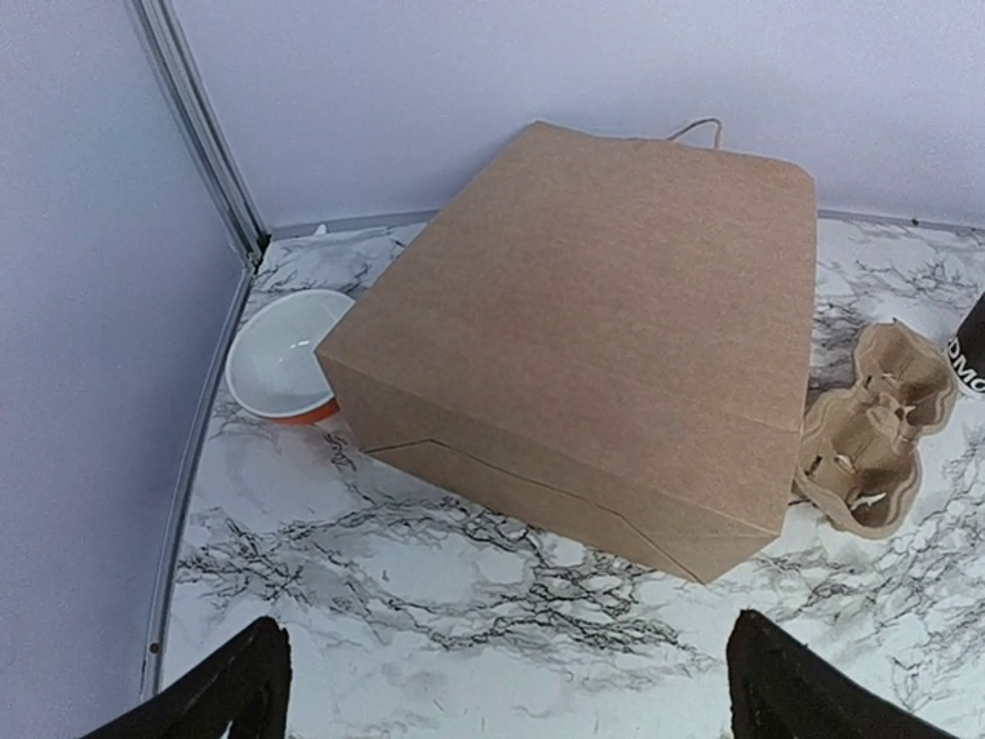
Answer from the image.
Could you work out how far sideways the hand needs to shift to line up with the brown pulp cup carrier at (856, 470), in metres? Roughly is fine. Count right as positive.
0.27

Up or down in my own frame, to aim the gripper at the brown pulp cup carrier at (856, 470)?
down

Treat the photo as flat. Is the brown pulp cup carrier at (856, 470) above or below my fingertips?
above

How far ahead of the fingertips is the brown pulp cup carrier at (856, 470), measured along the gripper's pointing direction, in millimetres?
213

